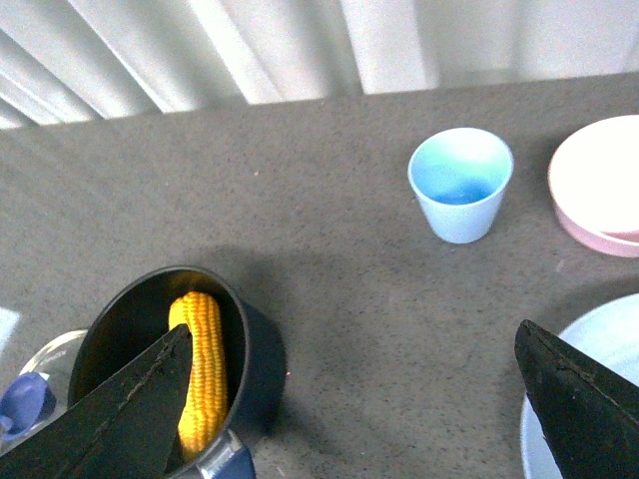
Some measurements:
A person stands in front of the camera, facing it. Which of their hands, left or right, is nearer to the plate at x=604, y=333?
left

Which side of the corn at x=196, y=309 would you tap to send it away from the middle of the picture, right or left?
right

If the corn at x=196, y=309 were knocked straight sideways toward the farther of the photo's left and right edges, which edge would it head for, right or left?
right

